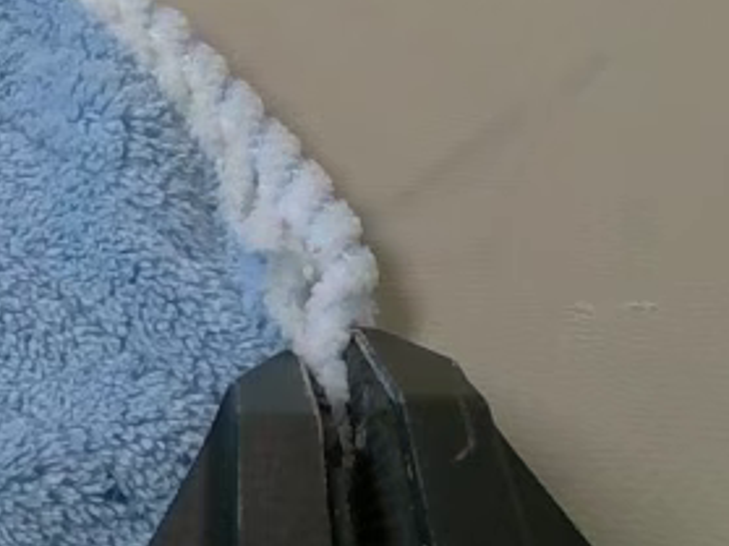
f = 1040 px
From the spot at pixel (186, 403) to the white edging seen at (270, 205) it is 23 mm.
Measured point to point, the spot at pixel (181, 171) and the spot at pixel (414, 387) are 41 mm apart.
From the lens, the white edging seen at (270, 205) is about 105 mm away.
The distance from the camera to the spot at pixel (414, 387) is 79 mm.
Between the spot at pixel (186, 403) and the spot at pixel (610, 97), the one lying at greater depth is the spot at pixel (610, 97).
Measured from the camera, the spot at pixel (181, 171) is 107 mm away.
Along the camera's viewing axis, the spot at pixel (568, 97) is 125 mm out.
